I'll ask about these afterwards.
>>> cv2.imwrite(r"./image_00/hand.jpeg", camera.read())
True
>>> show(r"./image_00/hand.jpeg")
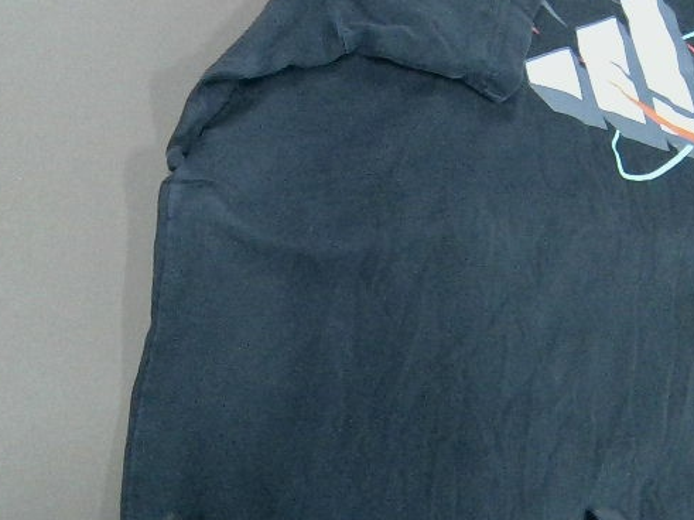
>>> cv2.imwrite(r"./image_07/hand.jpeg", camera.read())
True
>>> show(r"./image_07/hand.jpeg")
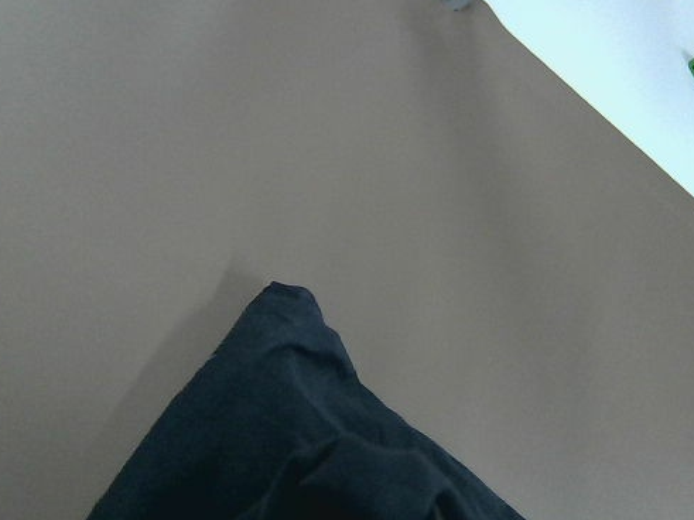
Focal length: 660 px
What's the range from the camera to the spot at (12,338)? 0.209 m
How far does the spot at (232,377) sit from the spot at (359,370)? 0.067 m
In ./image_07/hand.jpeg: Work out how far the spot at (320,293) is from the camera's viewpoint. 0.287 m
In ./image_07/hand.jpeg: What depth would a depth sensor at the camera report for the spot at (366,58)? 0.369 m
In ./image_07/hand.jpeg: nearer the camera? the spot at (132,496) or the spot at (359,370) the spot at (132,496)
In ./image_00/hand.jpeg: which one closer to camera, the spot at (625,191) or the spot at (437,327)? the spot at (437,327)
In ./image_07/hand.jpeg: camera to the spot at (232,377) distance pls 0.234 m
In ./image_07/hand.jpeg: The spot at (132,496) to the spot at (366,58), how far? 0.260 m
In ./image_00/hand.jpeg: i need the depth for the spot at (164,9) 0.292 m
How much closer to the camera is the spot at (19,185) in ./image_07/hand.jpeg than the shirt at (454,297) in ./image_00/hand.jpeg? 0.080 m
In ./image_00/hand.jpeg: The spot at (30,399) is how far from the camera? 0.232 m
